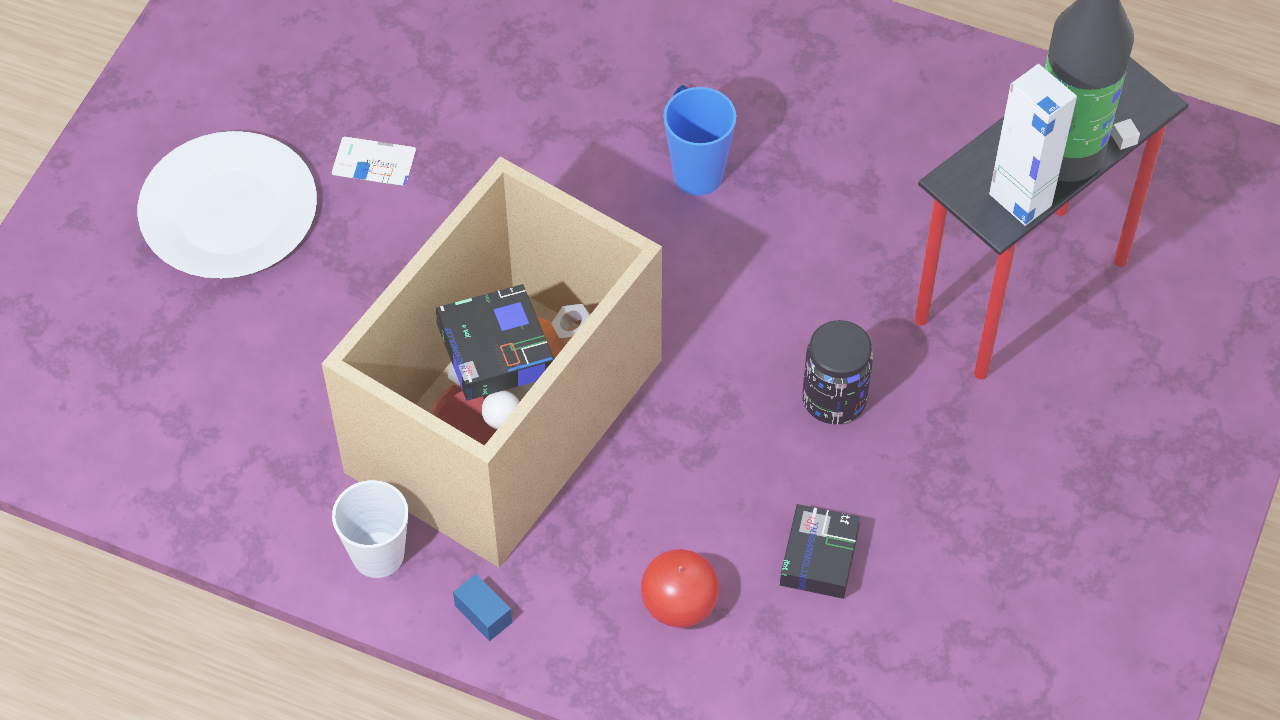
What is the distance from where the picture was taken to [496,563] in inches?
104.74

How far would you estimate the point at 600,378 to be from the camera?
264.5 centimetres

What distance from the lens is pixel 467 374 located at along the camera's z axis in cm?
258.1

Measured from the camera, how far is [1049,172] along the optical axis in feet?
8.19

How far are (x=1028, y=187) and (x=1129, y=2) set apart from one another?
141.5 cm

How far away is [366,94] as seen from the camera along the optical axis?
2.98m

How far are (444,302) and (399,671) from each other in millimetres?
740

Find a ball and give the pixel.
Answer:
[498,407]

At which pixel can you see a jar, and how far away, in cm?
(837,372), 266.1 cm

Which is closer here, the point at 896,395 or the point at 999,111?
the point at 896,395

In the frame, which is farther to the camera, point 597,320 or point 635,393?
point 635,393

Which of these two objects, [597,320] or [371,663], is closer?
[597,320]

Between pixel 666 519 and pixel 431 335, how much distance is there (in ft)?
1.02

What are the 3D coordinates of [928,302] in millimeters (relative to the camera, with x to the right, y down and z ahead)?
(309, -62, 2778)

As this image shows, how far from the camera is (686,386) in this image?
277.7 centimetres

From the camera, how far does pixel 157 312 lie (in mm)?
2828

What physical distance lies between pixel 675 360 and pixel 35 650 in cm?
101.1

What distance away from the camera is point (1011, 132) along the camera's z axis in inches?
97.20

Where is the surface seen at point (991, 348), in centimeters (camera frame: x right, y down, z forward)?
(37.0, -1.2, 272.9)
